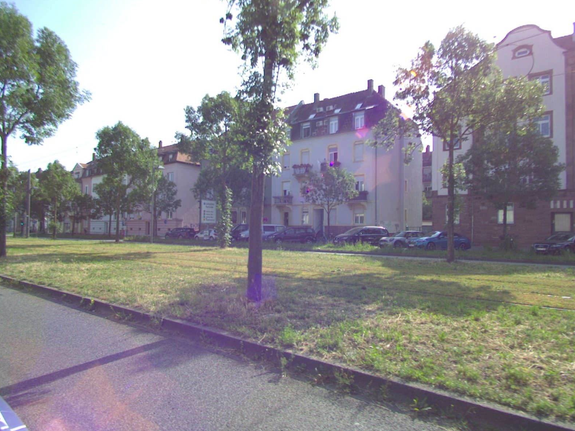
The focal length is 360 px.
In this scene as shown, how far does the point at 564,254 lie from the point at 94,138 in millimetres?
32815

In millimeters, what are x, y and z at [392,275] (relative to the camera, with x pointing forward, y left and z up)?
(10564, -3007, -1672)

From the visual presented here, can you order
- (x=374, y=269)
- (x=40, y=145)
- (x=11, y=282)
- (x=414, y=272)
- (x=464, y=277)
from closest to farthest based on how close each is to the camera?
(x=11, y=282) < (x=464, y=277) < (x=414, y=272) < (x=374, y=269) < (x=40, y=145)

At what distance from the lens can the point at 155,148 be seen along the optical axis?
32197mm

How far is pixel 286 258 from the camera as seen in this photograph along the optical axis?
16.3m

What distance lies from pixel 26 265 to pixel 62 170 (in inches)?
1238

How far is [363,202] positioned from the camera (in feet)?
125

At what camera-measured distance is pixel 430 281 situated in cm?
950

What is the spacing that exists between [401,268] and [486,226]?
77.1 ft

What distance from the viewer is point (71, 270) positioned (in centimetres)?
1090

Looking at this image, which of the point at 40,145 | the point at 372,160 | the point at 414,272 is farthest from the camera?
the point at 372,160

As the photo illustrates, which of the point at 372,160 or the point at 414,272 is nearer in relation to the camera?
the point at 414,272

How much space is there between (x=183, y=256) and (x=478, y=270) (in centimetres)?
1221

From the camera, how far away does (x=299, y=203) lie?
4420 cm

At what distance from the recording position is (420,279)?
9434mm

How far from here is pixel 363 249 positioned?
2608cm

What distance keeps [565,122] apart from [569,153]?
245 centimetres

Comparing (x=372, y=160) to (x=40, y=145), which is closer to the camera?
(x=40, y=145)

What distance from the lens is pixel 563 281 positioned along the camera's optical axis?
31.3 ft

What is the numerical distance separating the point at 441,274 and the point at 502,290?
257cm

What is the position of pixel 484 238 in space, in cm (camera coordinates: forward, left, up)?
(3194, -1697, -189)

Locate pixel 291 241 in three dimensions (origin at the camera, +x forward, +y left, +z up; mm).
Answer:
(29095, -281, -2046)
